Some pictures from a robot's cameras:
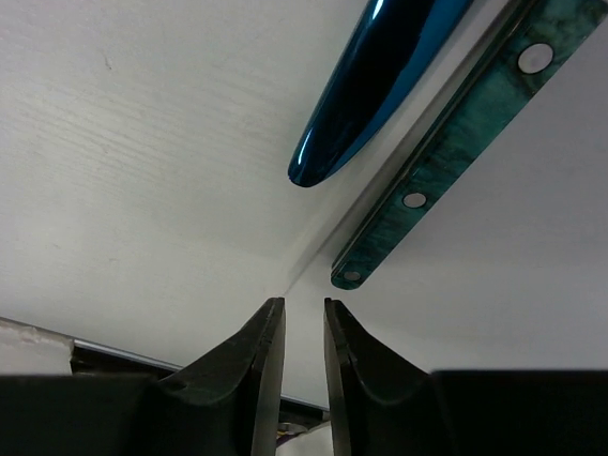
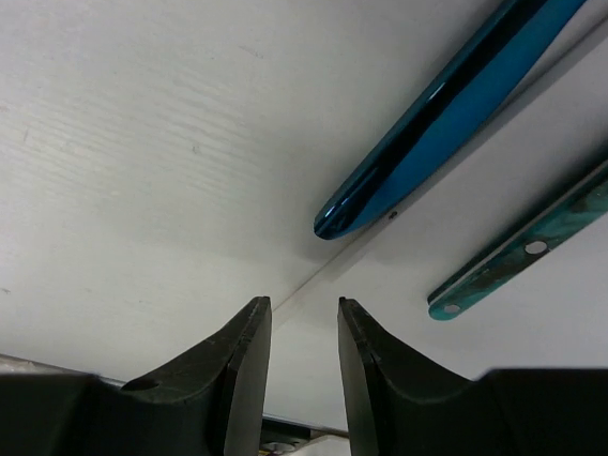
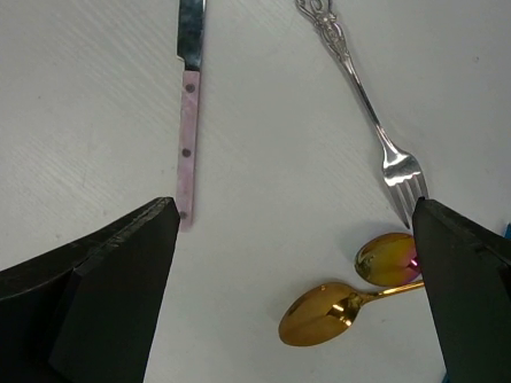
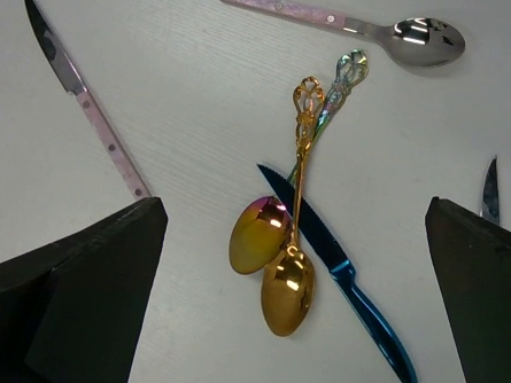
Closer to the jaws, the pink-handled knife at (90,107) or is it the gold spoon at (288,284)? the gold spoon
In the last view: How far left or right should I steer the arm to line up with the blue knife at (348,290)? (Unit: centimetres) right: 4.5 centimetres
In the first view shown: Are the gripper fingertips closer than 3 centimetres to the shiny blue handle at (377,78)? no
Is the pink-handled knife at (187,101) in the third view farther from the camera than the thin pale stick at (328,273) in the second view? yes
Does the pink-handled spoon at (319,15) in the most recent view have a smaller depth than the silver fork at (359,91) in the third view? no
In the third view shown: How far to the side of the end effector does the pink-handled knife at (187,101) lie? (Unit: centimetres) left: 7.6 centimetres
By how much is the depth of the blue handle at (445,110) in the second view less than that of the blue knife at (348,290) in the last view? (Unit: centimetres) 26.1 centimetres
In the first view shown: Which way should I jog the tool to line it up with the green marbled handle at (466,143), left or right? right
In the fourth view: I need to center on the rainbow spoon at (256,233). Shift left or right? left
